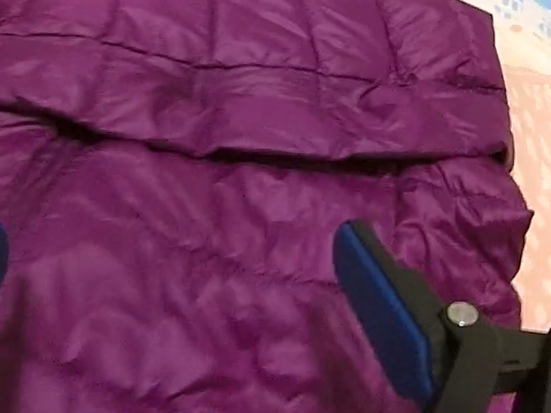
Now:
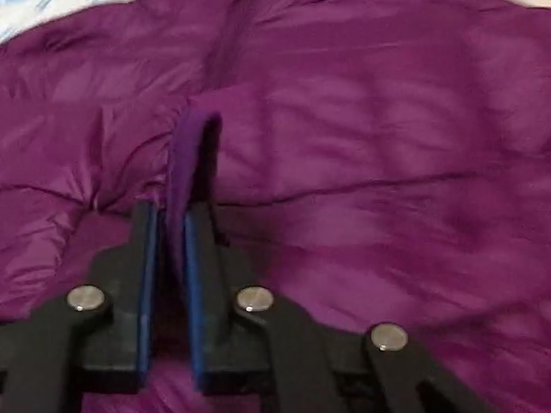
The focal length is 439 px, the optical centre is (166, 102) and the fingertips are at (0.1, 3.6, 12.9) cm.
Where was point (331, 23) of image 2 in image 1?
out of view
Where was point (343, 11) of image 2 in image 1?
out of view
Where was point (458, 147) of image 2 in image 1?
[369, 61]
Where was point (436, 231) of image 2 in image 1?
[350, 103]
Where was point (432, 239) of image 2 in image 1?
[345, 109]
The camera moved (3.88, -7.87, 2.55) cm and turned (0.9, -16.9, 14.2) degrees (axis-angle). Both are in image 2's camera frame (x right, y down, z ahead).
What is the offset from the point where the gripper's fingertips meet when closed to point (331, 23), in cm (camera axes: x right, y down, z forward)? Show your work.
Same point in image 1: out of view, so can't triangulate
Estimated depth ≈ 27.1 cm
Right of the camera ≈ 10.9 cm
Down from the camera ≈ -5.2 cm
From the fingertips = (right, down, depth) - fingertips = (10.9, -5.2, 27.1) - (0.1, 3.6, 12.9) = (10.8, -8.8, 14.2) cm
Between the fingers? no
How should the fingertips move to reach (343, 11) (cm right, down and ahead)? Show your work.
Same point in image 1: out of view, so can't triangulate
Estimated depth ≈ 27.7 cm
Right of the camera ≈ 12.1 cm
Down from the camera ≈ -6.2 cm
From the fingertips = (right, down, depth) - fingertips = (12.1, -6.2, 27.7) - (0.1, 3.6, 12.9) = (12.0, -9.8, 14.8) cm
Between the fingers? no
